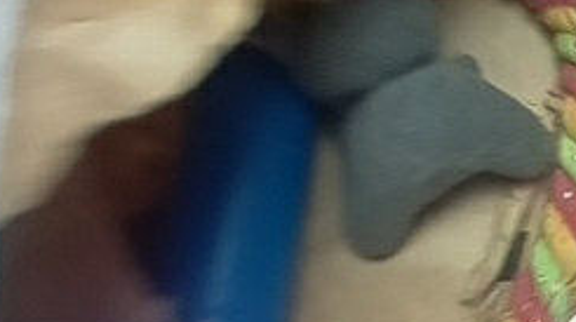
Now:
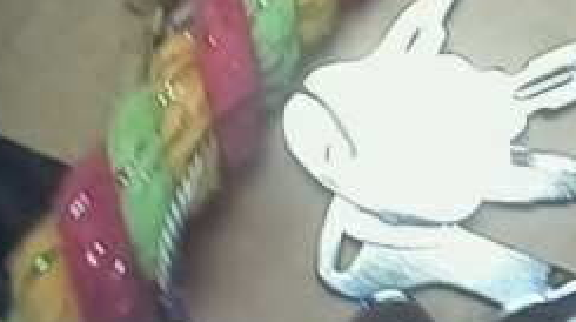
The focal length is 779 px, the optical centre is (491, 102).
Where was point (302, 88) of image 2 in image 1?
out of view
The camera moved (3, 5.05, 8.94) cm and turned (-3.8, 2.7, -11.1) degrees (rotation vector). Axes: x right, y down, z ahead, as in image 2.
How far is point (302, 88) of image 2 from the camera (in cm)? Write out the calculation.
Match in image 1: out of view, so can't triangulate
Depth by eye ≈ 12.1 cm
